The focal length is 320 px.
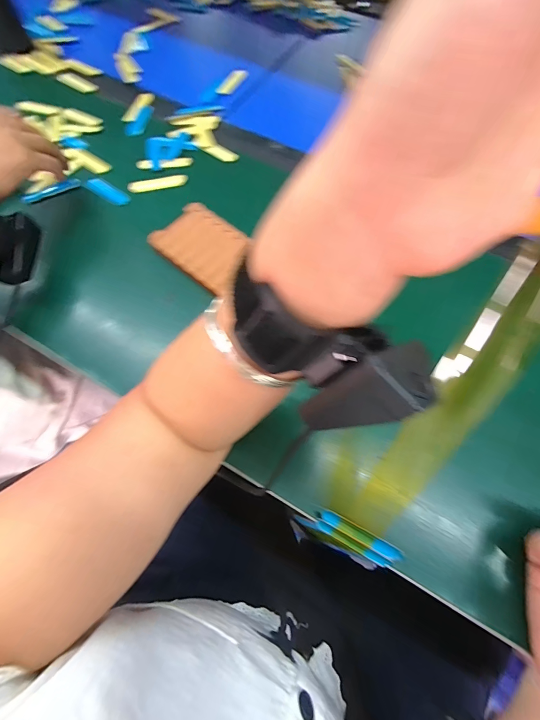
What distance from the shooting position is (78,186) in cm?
40.8

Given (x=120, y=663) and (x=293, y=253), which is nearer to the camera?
(x=293, y=253)

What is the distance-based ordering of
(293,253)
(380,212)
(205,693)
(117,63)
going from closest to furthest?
1. (380,212)
2. (293,253)
3. (205,693)
4. (117,63)

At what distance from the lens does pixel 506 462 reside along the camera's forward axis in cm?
50.3

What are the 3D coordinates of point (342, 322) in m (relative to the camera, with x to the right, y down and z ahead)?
(0.031, -0.016, 0.140)

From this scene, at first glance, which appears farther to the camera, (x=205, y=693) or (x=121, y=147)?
(x=121, y=147)

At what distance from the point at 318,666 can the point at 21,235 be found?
1.741 ft

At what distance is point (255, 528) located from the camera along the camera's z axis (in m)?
0.47

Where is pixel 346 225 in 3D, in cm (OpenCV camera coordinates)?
(2.5, -4.4, 10.6)

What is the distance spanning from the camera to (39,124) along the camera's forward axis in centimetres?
42.9

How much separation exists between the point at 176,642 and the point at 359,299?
0.22 metres

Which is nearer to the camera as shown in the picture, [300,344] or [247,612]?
[300,344]

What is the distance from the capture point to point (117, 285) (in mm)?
437

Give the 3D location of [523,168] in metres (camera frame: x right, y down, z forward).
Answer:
(0.091, -0.069, 0.117)

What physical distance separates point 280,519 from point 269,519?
17 millimetres

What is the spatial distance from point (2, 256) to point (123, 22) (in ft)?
1.75

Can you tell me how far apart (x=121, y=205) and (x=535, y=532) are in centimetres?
52.2

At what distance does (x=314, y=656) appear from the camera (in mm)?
346

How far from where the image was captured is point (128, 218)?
410 mm

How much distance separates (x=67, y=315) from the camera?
399 millimetres

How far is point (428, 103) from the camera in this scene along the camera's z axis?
0.08 metres

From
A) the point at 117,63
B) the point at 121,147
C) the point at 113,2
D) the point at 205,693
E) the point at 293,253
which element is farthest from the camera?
the point at 113,2

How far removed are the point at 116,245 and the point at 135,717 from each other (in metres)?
0.43
